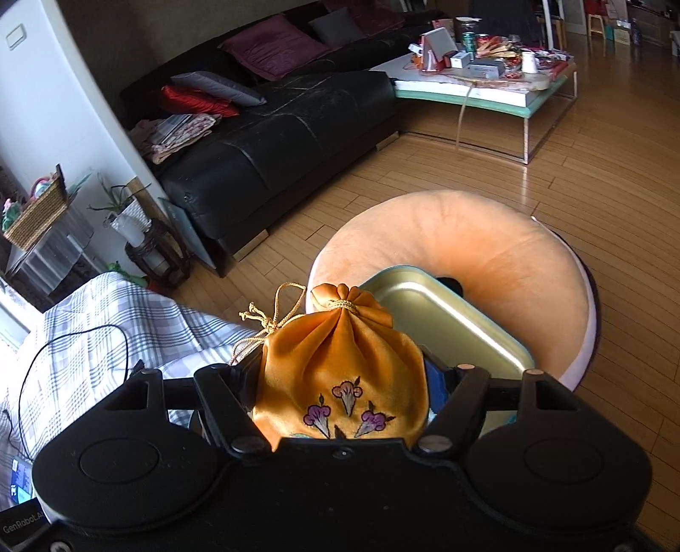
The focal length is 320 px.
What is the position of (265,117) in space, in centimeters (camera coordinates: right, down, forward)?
(-29.2, -60.4, 106.0)

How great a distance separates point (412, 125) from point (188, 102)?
1.036 m

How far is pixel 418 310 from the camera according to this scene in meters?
0.327

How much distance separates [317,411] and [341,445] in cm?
4.1

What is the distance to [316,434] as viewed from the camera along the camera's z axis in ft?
0.304

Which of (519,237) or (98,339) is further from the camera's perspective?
(98,339)

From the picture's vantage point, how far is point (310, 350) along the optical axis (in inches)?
4.31

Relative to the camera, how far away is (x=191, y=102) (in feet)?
3.422

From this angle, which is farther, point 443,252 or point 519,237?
point 443,252

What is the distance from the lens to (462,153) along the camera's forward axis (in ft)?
3.778

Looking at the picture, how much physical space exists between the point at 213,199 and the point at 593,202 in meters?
1.238

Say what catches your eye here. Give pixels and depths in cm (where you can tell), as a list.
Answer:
- gold tin [451, 327]: 30.1 cm
- cluttered low table [489, 85]: 88.3 cm
- black sofa [276, 140]: 97.7 cm
- orange ring cushion [489, 251]

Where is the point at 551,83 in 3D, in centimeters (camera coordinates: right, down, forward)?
(81.6, -76.5, 86.8)

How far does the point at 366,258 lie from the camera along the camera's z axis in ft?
1.309

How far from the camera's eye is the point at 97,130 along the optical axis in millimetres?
801

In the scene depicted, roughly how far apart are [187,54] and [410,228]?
2267 millimetres

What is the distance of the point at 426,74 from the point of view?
1.065 meters

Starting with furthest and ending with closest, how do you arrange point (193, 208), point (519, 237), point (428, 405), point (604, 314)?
point (193, 208)
point (604, 314)
point (519, 237)
point (428, 405)
